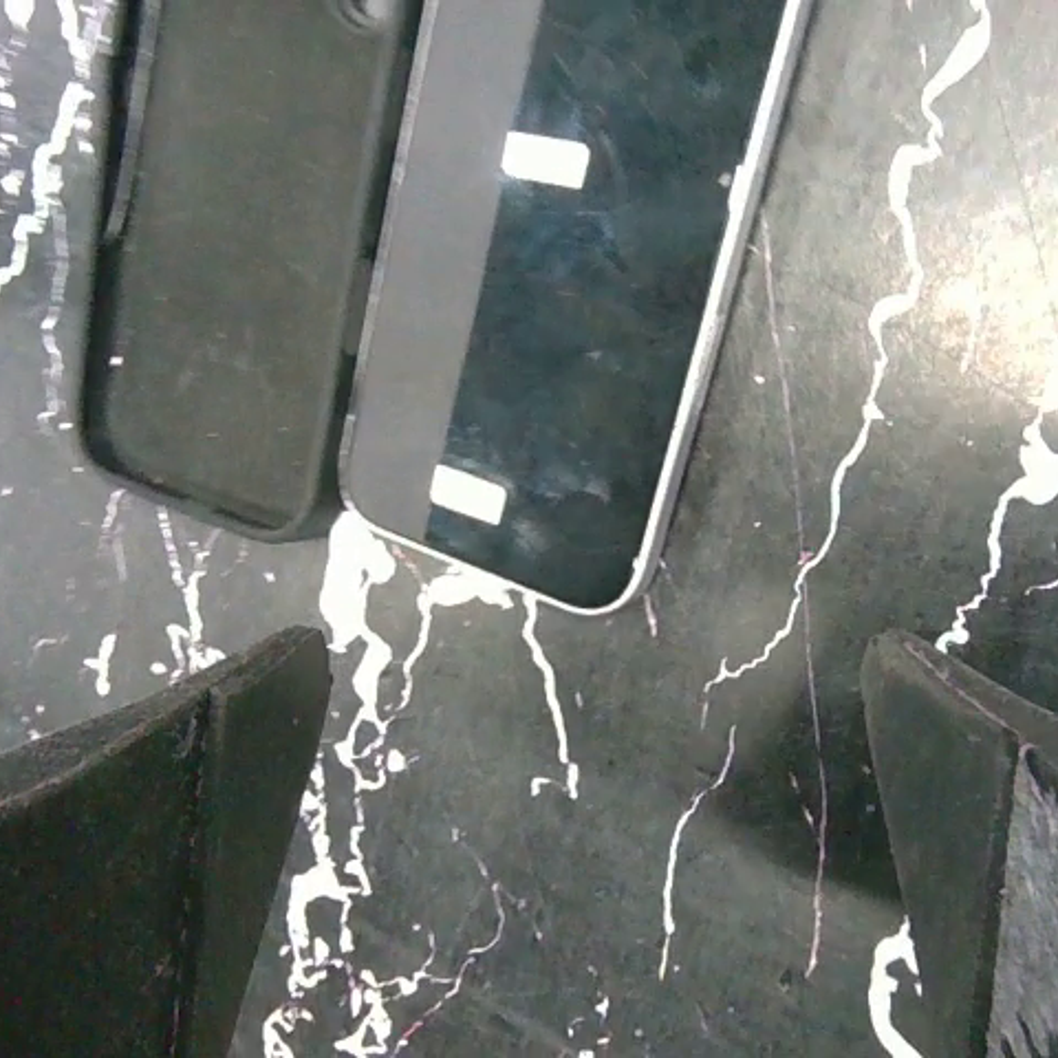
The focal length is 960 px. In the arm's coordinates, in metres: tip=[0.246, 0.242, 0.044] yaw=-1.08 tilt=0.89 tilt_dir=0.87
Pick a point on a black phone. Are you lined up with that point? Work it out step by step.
Black phone: pixel (589, 122)
Going straight down, the gripper lands at: (668, 622)
Gap right in the image ~ -0.010 m
Gap up in the image ~ 0.089 m
Image right, in the arm's axes = (cos(yaw), sin(yaw)) = (cos(-1.08), sin(-1.08)) = (0.471, -0.882)
Image up, in the arm's axes = (-sin(yaw), cos(yaw)) = (0.882, 0.471)
Move = gap right * image right + gap up * image up = -0.010 * (0.471, -0.882) + 0.089 * (0.882, 0.471) = (0.074, 0.051) m
Target = tip + move = (0.246, 0.242) + (0.074, 0.051) = (0.320, 0.293) m
Length of the move = sqrt(0.074**2 + 0.051**2) = 0.090 m
Lined up (within 0.02 m)? 0.090 >= 0.02, so no
